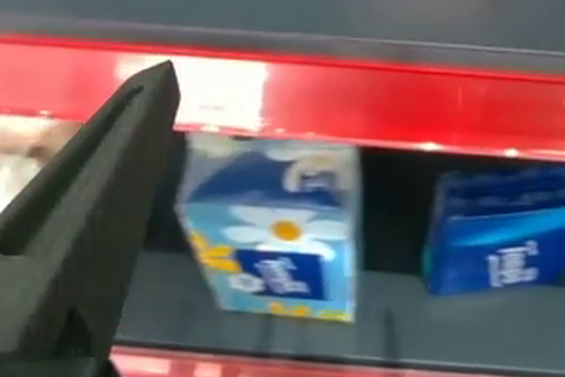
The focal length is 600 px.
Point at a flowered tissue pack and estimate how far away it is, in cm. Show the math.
Pixel: (272, 193)
Edge pixels: (182, 220), (357, 233)
Size in pixels = sqrt((357 - 182)**2 + (233 - 220)**2) = 175 px
Actual size ~ 13.8 cm
Distance = focal length * actual size / size in pixels = 600 * 13.8 / 175 = 47.3 cm
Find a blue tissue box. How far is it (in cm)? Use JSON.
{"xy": [513, 218], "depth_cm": 51.6}
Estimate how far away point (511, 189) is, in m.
0.525
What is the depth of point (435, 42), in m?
0.263
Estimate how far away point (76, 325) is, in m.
0.083
